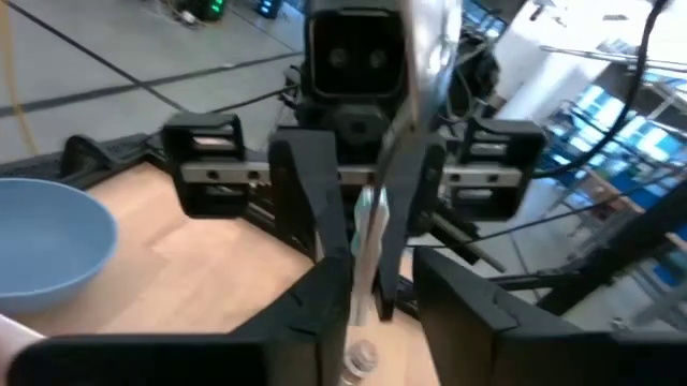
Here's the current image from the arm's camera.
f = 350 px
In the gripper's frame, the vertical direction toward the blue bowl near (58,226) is down.
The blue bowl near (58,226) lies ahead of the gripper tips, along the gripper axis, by 10 in.
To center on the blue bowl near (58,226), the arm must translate left.
